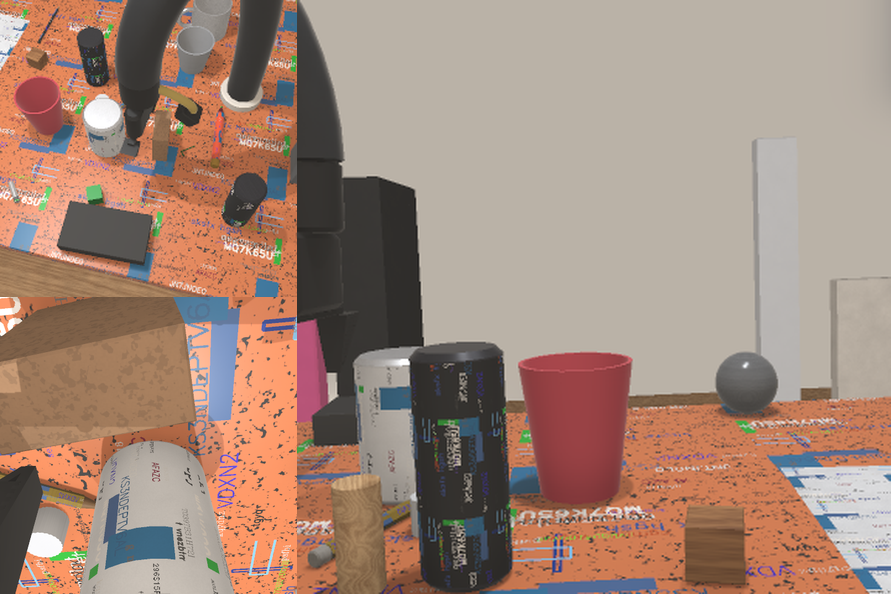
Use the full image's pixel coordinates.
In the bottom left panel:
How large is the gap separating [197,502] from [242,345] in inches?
3.46

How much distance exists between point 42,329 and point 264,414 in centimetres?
13.8

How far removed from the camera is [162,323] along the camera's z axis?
8.2 centimetres

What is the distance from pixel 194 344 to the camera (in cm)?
16.5

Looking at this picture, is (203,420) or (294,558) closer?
(203,420)

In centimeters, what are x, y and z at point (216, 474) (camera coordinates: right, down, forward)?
(4.9, 2.1, 21.8)

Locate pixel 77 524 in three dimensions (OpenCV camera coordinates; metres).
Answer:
(-0.058, 0.064, 0.247)

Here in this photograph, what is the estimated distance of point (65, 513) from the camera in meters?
0.238

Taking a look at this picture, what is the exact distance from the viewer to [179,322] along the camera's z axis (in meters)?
0.079

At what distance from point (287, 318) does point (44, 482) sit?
185 millimetres

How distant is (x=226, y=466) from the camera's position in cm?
21.4

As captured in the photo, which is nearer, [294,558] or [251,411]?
[251,411]

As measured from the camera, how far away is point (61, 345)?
84 millimetres

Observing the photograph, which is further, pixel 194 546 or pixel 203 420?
pixel 203 420

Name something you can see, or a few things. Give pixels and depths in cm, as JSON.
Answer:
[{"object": "can", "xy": [154, 527], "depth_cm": 13.9}, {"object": "cap", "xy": [49, 533], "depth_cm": 21.7}, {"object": "box", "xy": [83, 374], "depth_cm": 8.5}]

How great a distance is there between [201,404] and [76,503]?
0.112 meters

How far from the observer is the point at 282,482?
22.3 centimetres

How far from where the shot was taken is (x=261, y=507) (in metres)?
0.238
